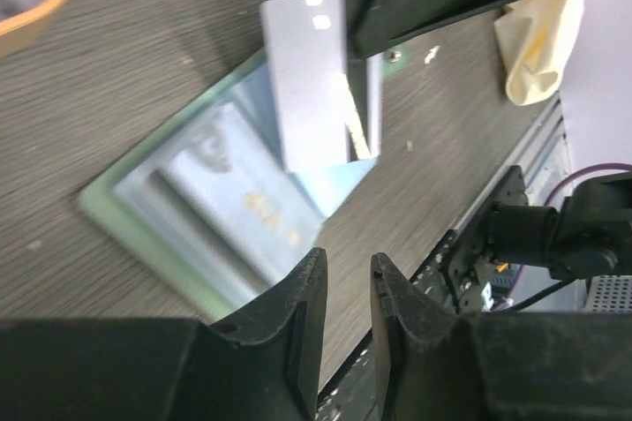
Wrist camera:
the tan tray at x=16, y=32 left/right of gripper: Left.
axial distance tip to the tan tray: 1.2 inches.
